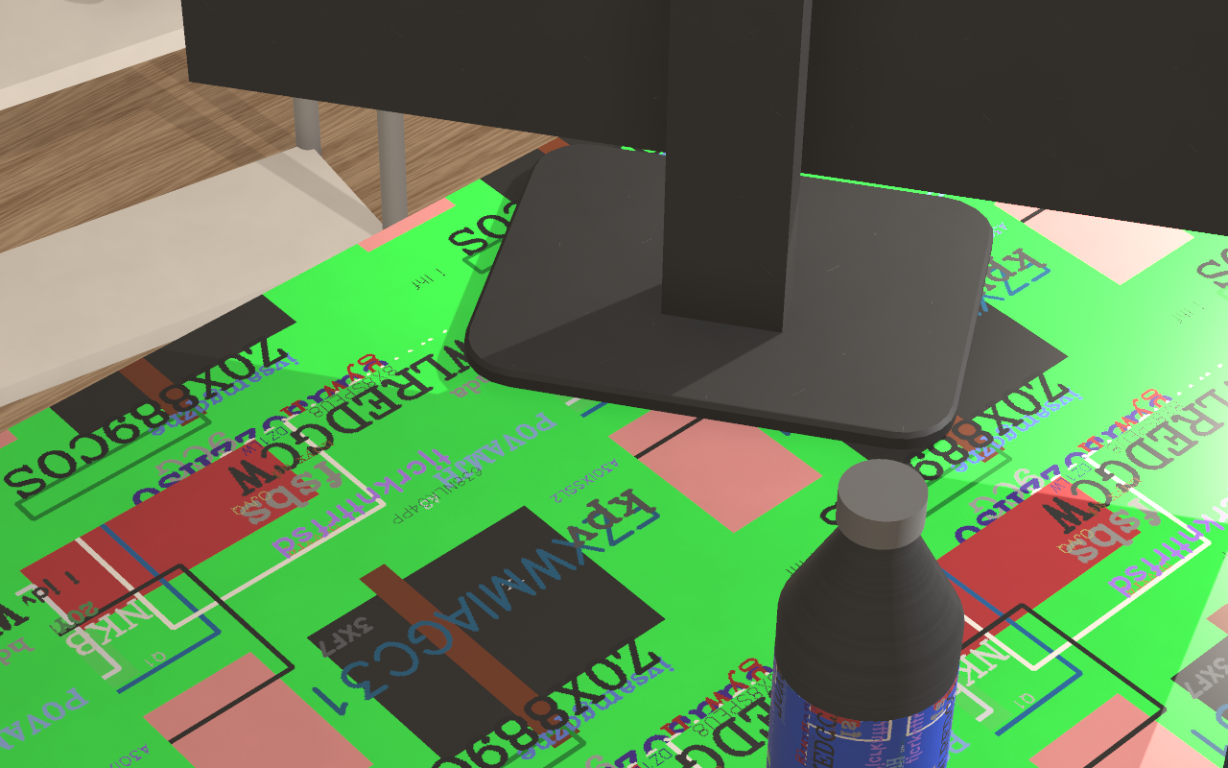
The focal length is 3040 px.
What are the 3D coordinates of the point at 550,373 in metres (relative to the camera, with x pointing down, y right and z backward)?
(-0.004, -0.028, -1.329)

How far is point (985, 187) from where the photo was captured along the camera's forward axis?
1307 mm

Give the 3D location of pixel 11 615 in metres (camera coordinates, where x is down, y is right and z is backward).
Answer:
(0.094, -0.244, -1.231)

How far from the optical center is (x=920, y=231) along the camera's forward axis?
140.6 centimetres

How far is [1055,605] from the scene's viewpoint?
1.243 metres

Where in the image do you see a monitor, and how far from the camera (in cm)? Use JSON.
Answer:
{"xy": [738, 151], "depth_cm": 129.0}

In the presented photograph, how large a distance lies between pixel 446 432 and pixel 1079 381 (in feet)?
0.920

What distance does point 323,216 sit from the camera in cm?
249.5

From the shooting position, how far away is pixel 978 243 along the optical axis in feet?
4.593

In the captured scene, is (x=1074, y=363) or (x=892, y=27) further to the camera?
(x=1074, y=363)

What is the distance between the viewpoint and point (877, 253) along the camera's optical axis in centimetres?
139.3

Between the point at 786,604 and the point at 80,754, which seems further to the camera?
the point at 80,754

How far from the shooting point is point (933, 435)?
1308mm

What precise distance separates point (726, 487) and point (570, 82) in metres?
0.189

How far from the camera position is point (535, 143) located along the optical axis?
2601mm

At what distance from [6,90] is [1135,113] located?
44.11 inches

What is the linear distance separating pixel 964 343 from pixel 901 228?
0.272 feet

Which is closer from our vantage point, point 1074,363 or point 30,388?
point 1074,363
